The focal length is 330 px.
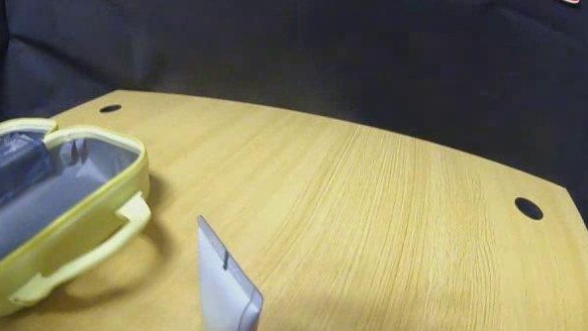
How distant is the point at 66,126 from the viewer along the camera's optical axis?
0.562 metres

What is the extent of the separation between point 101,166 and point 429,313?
43.4cm

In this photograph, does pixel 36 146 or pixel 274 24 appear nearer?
pixel 36 146

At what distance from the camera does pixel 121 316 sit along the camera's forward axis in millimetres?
200

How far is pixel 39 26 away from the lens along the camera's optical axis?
0.634m

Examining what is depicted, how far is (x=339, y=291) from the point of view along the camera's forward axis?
0.252m

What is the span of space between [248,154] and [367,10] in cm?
33.3

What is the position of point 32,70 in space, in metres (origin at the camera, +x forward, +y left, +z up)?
(0.711, 0.791, 0.389)

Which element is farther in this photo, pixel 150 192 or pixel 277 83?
pixel 277 83

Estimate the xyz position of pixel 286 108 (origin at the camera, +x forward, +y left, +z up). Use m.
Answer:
(0.620, 0.011, 0.128)

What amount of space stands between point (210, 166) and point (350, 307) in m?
0.275

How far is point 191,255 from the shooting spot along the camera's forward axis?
27.2 cm

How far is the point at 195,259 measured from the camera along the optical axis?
26.8cm

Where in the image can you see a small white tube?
[226, 302]

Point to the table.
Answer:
[397, 258]

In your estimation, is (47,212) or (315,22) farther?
(315,22)

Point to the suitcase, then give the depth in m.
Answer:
(51, 258), 0.189 m

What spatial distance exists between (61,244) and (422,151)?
0.514 m

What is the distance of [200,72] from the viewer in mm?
634

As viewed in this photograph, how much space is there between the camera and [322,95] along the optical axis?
22.65 inches
